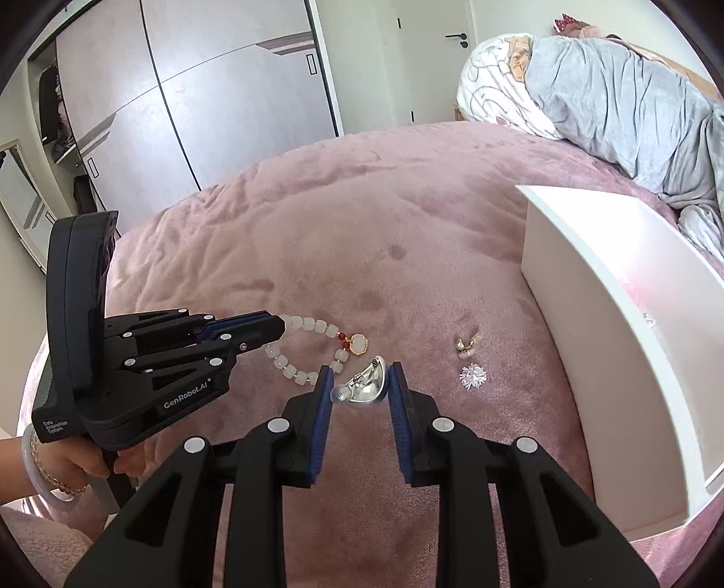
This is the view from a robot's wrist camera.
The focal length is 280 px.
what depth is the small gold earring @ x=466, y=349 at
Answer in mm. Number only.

210

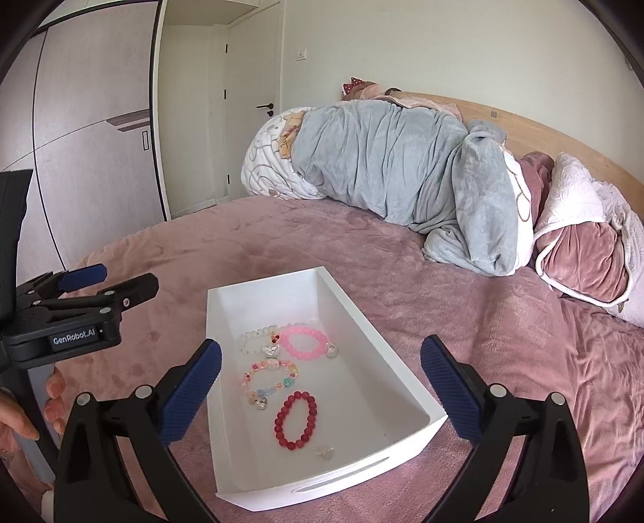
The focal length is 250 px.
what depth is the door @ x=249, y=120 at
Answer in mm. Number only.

1880

